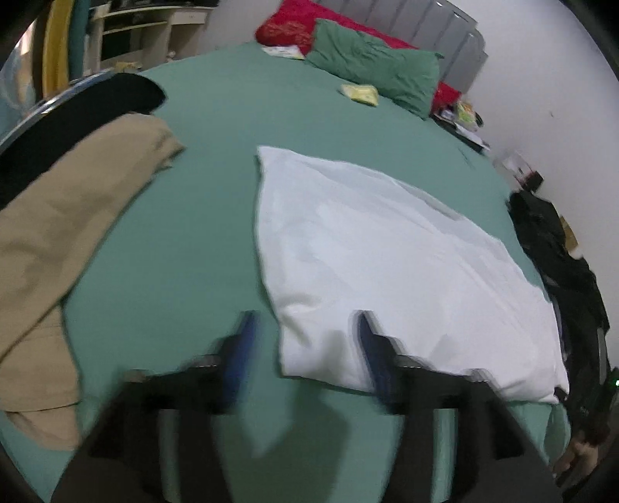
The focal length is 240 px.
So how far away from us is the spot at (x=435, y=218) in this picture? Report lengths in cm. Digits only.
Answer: 26.3
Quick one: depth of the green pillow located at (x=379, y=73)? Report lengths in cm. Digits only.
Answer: 76.9
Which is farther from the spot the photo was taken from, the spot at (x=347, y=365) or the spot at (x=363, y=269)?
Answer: spot at (x=363, y=269)
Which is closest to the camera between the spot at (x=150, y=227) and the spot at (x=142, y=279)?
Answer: spot at (x=142, y=279)
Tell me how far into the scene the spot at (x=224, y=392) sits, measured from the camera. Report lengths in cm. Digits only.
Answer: 6.2
